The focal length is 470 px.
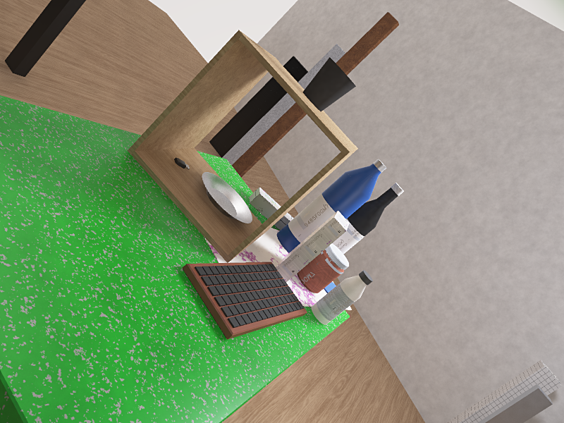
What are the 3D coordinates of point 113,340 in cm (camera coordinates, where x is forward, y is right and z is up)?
(50.5, -18.2, -14.0)

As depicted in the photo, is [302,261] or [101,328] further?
[302,261]

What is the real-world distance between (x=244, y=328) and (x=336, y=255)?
0.400 meters

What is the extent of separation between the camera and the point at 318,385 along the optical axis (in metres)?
2.294

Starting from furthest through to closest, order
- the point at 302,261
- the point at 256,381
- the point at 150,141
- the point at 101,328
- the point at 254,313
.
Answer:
the point at 302,261 → the point at 150,141 → the point at 254,313 → the point at 256,381 → the point at 101,328

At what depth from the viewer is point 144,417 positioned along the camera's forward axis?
46.6 centimetres

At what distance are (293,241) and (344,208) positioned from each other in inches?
5.85

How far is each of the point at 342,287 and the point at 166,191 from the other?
0.411m

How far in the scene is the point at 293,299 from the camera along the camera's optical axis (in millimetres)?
925

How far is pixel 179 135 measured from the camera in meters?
0.973

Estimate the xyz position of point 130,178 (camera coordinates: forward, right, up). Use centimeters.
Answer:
(79.7, -25.8, 5.7)

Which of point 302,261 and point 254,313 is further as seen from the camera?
point 302,261

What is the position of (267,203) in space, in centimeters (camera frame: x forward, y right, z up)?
(119.5, -3.7, 2.1)

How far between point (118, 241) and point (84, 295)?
0.133 meters

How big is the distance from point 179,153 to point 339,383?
1878 millimetres

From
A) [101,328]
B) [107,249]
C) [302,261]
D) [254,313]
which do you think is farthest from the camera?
[302,261]

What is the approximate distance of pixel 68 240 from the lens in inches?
22.20

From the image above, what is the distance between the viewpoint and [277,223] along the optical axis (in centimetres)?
122.1

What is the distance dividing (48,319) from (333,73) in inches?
25.99

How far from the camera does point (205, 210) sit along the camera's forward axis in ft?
3.004

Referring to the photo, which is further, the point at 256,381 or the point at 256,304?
the point at 256,304

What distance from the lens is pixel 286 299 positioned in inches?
35.36

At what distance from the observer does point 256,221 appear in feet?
3.621
